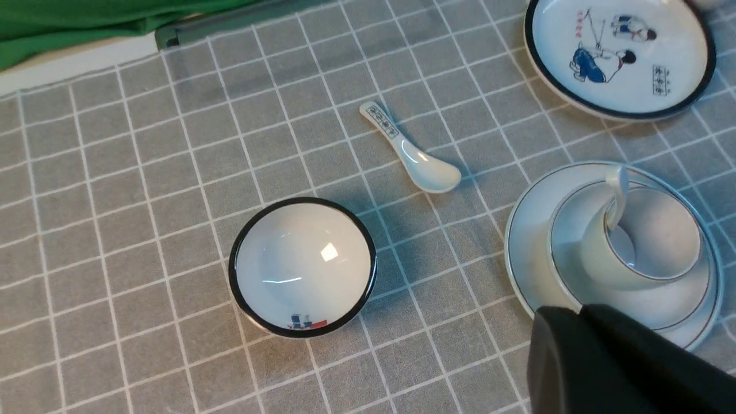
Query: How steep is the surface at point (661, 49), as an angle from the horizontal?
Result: 9 deg
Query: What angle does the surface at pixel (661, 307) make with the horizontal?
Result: 18 deg
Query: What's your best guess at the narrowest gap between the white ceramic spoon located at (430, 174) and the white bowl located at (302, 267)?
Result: 8 cm
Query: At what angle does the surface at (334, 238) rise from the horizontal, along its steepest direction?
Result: 43 deg
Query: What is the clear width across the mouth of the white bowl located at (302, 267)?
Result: 10 cm
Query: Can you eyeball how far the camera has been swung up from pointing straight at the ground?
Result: 23 deg
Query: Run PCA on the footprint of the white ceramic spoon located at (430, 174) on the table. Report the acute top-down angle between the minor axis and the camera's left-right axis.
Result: 46 deg
